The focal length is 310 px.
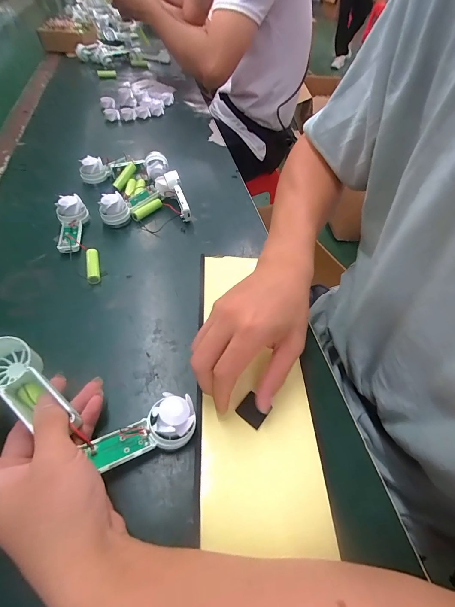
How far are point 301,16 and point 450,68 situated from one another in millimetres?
805

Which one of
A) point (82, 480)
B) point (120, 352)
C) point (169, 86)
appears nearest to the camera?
point (82, 480)

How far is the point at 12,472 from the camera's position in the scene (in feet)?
0.623

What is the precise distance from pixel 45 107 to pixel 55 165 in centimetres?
25.2

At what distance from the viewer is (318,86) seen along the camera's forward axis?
216.3 centimetres

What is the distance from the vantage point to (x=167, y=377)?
303 mm

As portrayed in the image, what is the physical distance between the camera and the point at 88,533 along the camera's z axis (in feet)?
0.561

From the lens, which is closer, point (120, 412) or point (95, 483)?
point (95, 483)

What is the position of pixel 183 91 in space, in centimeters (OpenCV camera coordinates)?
(-11.7, -56.8, 82.0)

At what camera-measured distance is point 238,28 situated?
0.688m

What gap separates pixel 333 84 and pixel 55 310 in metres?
2.742

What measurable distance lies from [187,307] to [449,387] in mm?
258

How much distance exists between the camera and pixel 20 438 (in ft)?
0.767

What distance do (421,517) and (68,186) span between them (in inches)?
25.53

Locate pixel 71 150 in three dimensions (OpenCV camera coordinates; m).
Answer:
(-0.280, -0.274, 0.551)

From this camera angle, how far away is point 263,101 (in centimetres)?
86.1

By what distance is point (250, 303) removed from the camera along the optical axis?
0.256 metres

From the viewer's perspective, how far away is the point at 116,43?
100.4 centimetres

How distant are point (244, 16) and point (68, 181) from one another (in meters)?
0.551

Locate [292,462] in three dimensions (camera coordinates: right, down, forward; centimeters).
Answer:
(5.5, 13.6, 26.2)

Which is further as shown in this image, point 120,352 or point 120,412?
point 120,352

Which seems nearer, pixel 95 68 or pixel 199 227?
pixel 199 227

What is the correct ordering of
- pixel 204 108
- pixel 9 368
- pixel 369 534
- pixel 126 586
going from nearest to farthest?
pixel 126 586 < pixel 9 368 < pixel 369 534 < pixel 204 108
